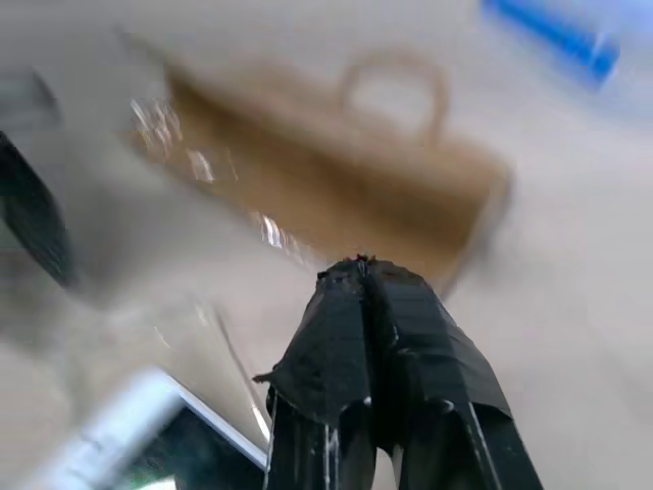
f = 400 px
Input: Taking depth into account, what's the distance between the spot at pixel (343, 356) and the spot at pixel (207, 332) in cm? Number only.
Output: 12.0
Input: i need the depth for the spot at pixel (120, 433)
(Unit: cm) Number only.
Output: 13.9
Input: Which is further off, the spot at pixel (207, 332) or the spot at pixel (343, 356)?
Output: spot at pixel (207, 332)
